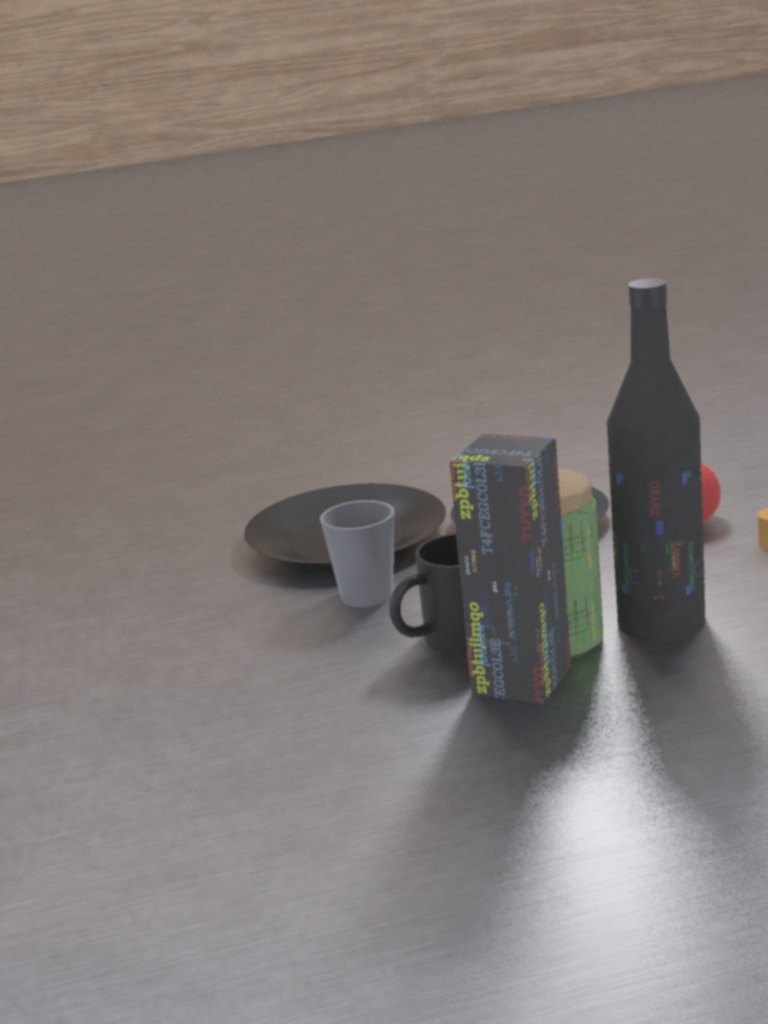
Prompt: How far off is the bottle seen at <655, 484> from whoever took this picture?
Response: 1.19 m.

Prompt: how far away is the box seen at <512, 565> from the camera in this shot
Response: 1.13 m.

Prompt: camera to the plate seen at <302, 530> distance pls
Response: 1.55 m.

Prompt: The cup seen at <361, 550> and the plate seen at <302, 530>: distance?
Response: 0.22 m.

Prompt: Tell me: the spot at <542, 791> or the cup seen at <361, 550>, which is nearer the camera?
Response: The spot at <542, 791>.

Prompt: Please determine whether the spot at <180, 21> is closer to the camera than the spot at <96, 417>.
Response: No.

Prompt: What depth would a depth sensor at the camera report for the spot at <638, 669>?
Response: 1.21 m.

